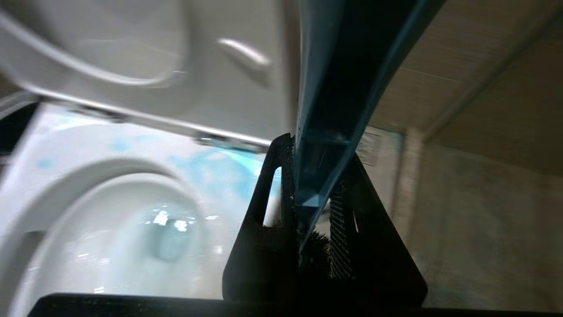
Give the depth of the point at x=462, y=167 relative to the camera. Measure in millimetres. Answer in a sentence. -> Relative to the camera, the point at x=462, y=167 sits at a depth of 428 mm.
From where this photo was taken, how far away is the point at x=462, y=230 in millimetres? Answer in a sentence. -> Seen from the camera, the point at x=462, y=230 lies at a depth of 405 mm.
How far away from the viewer does the point at x=425, y=167 sit in millimetres? Answer in a sentence. -> Along the camera's viewing axis, the point at x=425, y=167 is 455 mm out.
Compute the depth of the point at x=465, y=237 in camera coordinates. Measure in millimetres. Answer in a sentence. -> From where the picture was taken, the point at x=465, y=237 is about 406 mm away.
Please determine how far apart the point at x=425, y=167 and the point at x=462, y=167 are. Measure in millimetres. Answer in a sentence. -> Measured in 3D, the distance from the point at x=425, y=167 to the point at x=462, y=167 is 51 mm.
